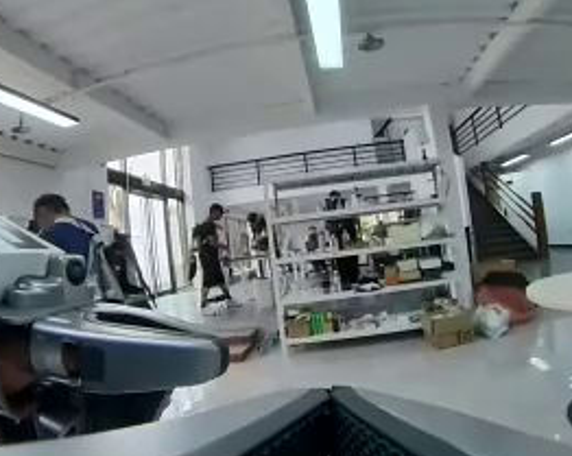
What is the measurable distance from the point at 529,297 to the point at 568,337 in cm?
164.7

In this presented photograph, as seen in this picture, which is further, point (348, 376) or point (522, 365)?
point (348, 376)

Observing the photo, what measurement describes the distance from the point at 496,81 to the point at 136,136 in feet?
15.208

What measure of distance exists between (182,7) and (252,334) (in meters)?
3.226

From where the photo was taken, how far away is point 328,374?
2.674 metres

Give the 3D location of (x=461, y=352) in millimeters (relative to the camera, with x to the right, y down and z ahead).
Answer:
(1505, 1097, 2510)

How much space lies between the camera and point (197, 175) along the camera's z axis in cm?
550.2

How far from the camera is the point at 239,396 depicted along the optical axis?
252.1cm

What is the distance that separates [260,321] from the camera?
4202mm

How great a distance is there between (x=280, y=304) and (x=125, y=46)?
270.6 centimetres

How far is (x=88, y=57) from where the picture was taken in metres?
2.431

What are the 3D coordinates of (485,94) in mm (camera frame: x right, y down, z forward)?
(2420, -1676, 3458)

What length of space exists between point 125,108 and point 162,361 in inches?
147.81

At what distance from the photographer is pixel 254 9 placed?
2.160 meters

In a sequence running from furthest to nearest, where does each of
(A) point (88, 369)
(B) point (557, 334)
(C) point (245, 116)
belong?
(C) point (245, 116)
(B) point (557, 334)
(A) point (88, 369)

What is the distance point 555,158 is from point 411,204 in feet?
12.584

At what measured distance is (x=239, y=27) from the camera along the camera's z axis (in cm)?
235.0

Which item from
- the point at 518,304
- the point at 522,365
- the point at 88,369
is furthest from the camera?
the point at 518,304

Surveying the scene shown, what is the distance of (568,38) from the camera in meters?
2.278

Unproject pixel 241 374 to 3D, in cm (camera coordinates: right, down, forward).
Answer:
(-44.5, 137.3, 298.6)

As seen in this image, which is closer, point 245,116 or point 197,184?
point 245,116

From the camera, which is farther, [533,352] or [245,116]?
[245,116]

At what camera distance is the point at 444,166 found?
3412mm
